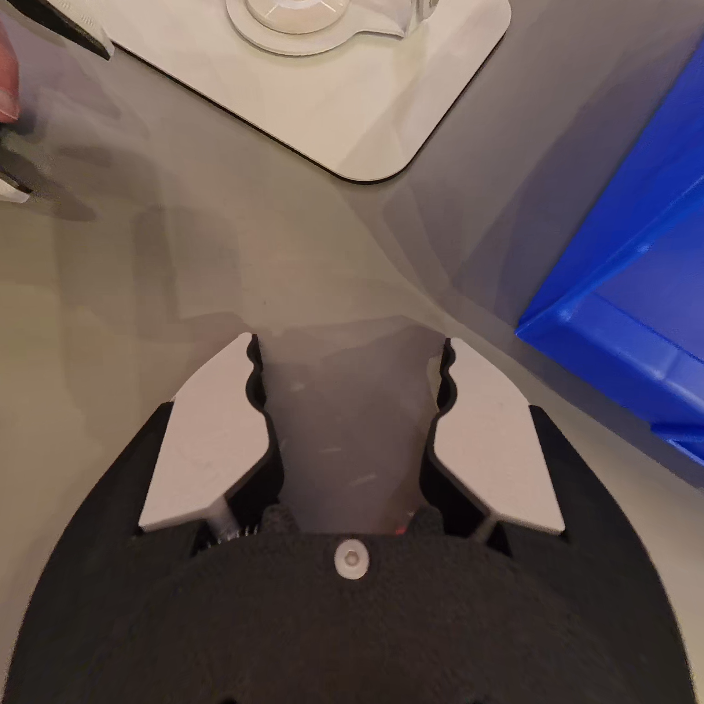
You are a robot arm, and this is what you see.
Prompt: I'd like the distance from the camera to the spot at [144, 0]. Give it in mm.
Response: Roughly 181 millimeters.

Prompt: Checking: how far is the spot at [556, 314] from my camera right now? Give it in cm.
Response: The depth is 9.5 centimeters.

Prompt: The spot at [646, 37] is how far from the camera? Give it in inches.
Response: Its depth is about 7.2 inches.

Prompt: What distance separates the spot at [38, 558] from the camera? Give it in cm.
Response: That's 12.5 centimeters.

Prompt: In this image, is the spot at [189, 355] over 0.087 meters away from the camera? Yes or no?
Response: Yes

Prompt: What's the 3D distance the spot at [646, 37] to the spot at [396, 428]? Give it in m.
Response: approx 0.285 meters

